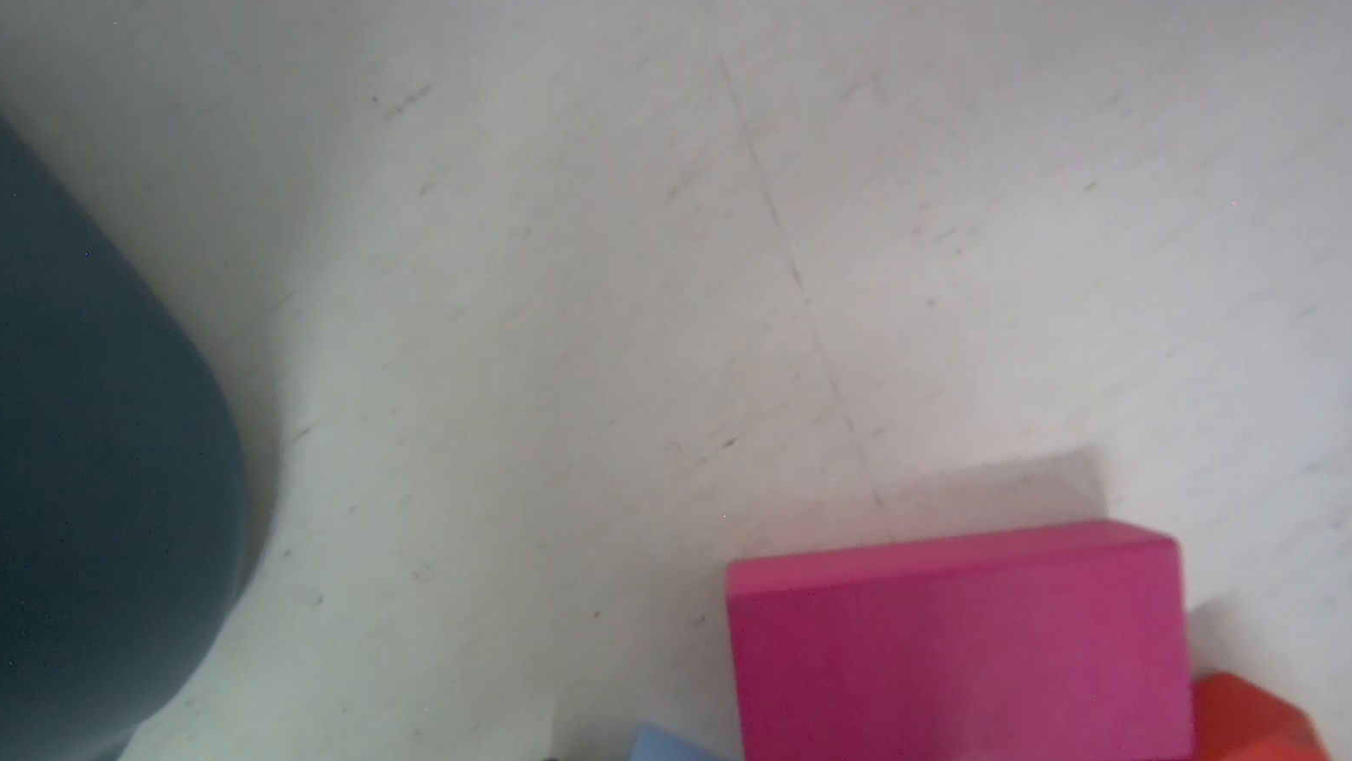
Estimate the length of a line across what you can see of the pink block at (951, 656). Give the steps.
Actual size ≈ 5.8 cm
Opposite edges: (736, 675), (1184, 636)
Apparent size = sqrt((1184 - 736)^2 + (675 - 636)^2) = 450 px
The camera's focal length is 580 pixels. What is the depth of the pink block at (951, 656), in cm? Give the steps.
Depth = focal length * actual size / apparent size = 580 * 5.8 / 450 = 7.5 cm
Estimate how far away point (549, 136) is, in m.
0.09
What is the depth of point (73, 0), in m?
0.09
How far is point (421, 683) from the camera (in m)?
0.10
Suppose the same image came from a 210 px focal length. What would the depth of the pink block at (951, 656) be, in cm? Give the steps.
Depth = focal length * actual size / apparent size = 210 * 5.8 / 450 = 2.7 cm
